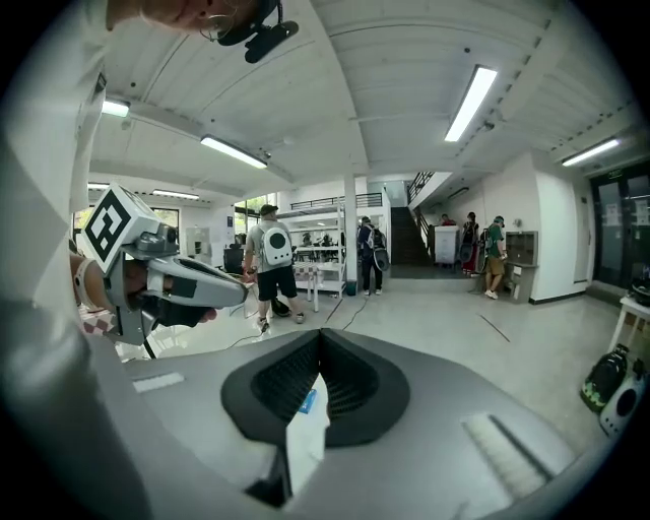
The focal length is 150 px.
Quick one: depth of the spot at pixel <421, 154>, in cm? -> That's 234.3 cm.
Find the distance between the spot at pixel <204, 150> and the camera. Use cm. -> The camera is 187.8 cm from the spot at pixel <204, 150>.
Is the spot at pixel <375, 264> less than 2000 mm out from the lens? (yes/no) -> No.
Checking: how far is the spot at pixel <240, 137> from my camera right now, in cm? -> 179.0 cm.
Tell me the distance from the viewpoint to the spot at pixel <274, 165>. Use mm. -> It's about 2814 mm away.
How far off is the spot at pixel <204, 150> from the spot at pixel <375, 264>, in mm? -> They're about 3721 mm apart.
